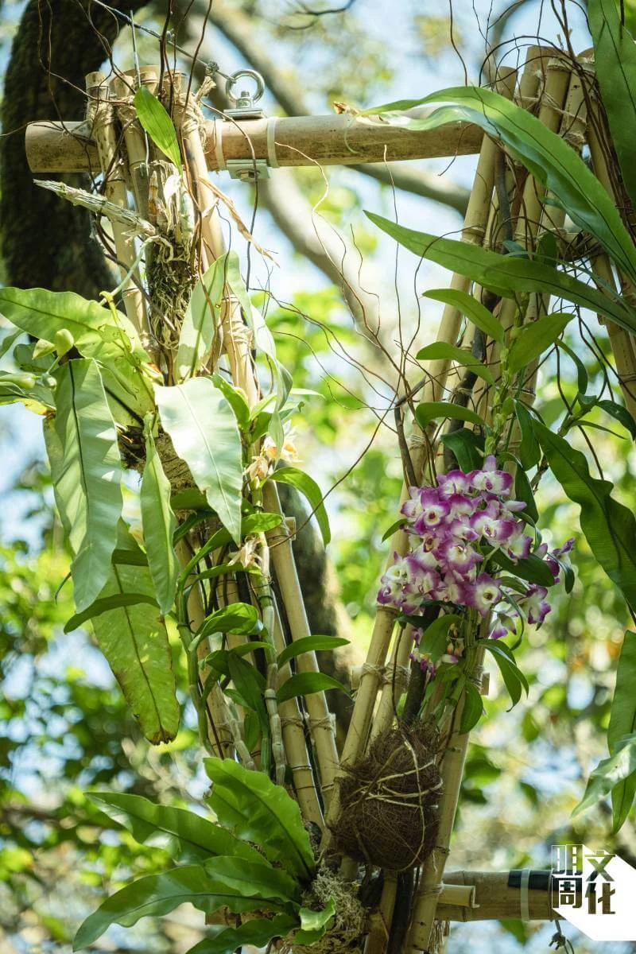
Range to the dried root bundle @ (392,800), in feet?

5.0 ft

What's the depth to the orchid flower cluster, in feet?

5.0 ft

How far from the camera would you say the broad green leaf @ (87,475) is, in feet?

4.9 ft

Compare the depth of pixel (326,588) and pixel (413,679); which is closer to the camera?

pixel (413,679)

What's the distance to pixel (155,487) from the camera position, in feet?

5.0 ft

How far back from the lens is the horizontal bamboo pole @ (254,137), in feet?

5.9 ft

